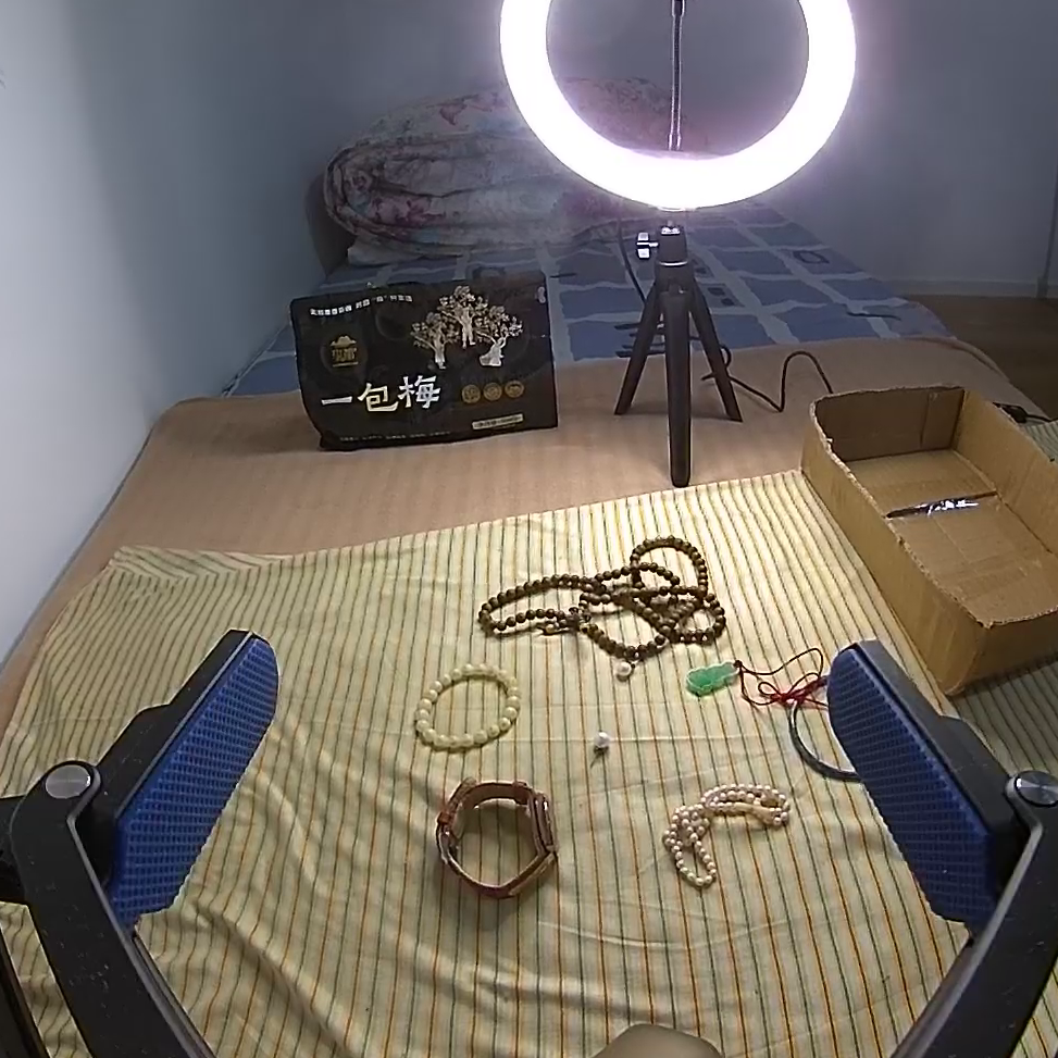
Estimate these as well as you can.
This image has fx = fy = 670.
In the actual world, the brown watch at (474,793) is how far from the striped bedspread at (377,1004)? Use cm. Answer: 11.9
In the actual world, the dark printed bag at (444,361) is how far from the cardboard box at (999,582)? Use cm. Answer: 48.7
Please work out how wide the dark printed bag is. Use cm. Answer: 14.5
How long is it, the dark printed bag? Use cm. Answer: 23.3
